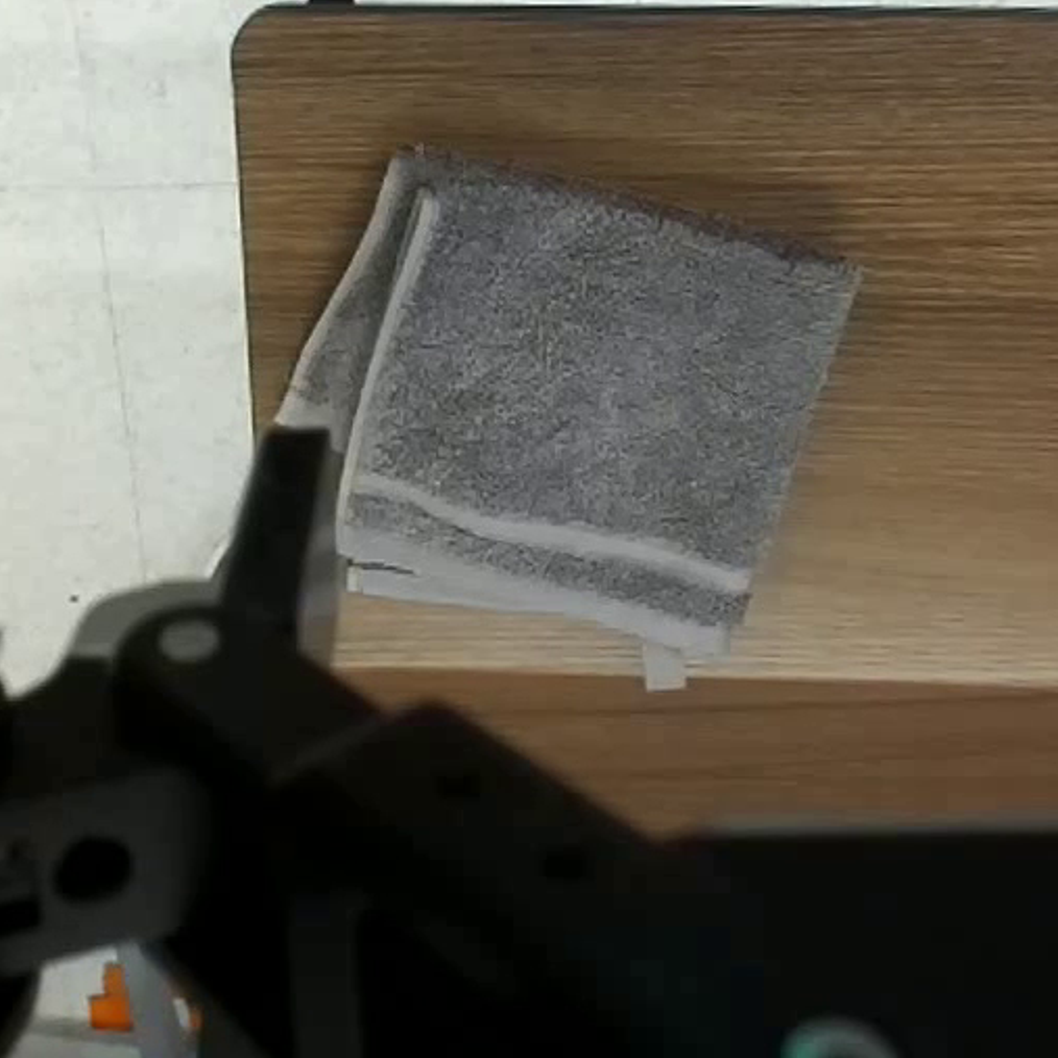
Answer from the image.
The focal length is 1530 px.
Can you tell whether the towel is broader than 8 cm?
yes

